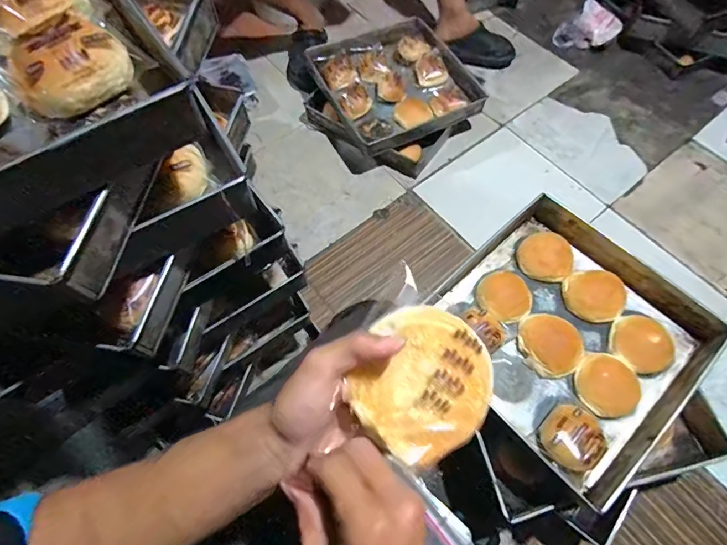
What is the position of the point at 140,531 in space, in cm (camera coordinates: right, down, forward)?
(-15.6, 18.1, 27.8)

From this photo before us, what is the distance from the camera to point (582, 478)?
655mm

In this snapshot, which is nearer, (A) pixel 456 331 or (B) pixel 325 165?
(A) pixel 456 331

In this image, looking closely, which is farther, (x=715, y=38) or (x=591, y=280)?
(x=715, y=38)

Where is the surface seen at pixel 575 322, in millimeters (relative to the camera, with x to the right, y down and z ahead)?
(424, 100, 793)

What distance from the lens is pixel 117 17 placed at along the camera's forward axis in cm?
43.1

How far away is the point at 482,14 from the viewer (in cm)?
155.8

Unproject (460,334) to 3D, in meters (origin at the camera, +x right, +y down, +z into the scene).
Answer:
(0.071, 0.046, 0.292)

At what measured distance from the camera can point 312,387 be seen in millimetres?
253

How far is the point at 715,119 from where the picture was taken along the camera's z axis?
1.32 metres

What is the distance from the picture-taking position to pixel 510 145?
128.0 centimetres

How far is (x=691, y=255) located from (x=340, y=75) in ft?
3.69

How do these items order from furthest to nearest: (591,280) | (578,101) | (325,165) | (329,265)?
(578,101) → (325,165) → (329,265) → (591,280)

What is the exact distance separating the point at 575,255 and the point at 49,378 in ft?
3.06

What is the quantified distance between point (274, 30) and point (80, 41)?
4.852 ft

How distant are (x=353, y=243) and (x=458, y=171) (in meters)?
0.41

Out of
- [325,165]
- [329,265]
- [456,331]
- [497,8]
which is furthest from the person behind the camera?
[497,8]

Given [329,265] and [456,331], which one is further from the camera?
[329,265]

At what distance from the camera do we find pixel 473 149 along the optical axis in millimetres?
1269

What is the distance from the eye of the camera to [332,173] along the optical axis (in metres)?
1.21

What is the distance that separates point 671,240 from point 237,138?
3.771ft

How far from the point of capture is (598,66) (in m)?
1.50

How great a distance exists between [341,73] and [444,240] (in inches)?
24.69
